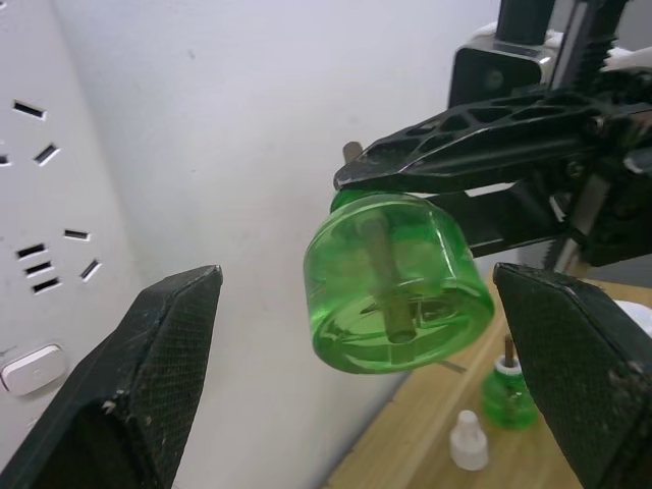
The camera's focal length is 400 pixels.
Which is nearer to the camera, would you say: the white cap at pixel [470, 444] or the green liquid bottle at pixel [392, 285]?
green liquid bottle
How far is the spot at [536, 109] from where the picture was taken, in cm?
11
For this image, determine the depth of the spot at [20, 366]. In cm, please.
13
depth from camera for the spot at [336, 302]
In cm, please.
10
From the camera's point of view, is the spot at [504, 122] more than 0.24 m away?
No
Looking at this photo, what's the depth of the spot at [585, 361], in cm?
7
